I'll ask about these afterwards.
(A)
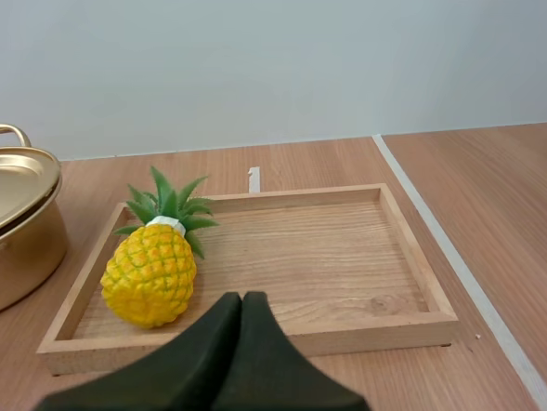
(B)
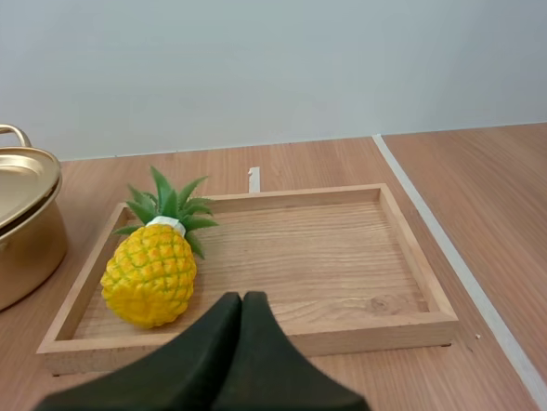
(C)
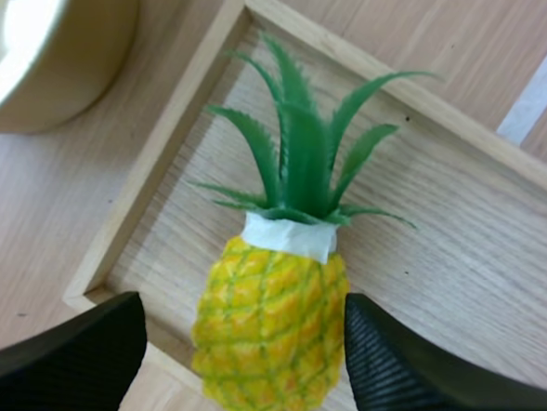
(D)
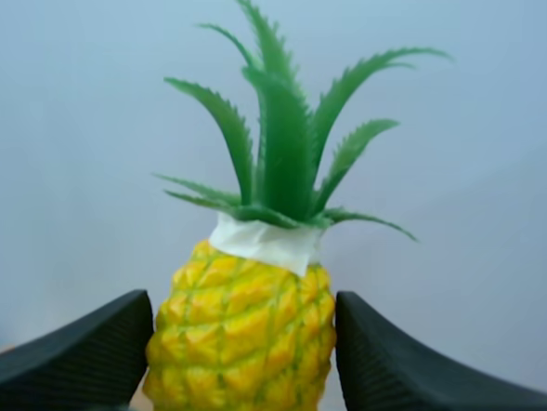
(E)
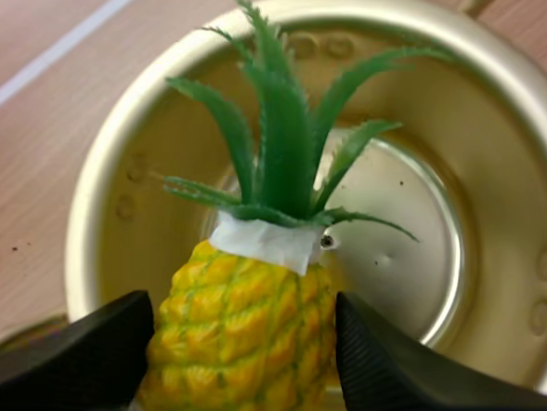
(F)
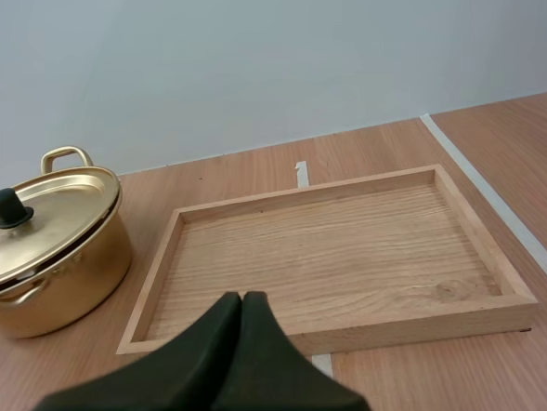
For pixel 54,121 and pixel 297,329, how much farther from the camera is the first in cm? About 24.9 cm further away.
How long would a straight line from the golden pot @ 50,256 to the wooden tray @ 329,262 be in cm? 20.1 cm
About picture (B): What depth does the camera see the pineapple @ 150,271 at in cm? Around 21.9 cm.
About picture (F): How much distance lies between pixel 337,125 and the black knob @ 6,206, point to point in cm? Estimated: 36.2 cm.
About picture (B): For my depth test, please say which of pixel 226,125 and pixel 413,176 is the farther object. Pixel 226,125.
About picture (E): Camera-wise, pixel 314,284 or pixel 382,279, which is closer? pixel 314,284
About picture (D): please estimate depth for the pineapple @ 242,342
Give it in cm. 9.1 cm.
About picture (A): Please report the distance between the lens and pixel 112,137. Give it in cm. Maybe 47.1 cm.
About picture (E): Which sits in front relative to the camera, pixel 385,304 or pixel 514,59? Pixel 514,59 is closest.
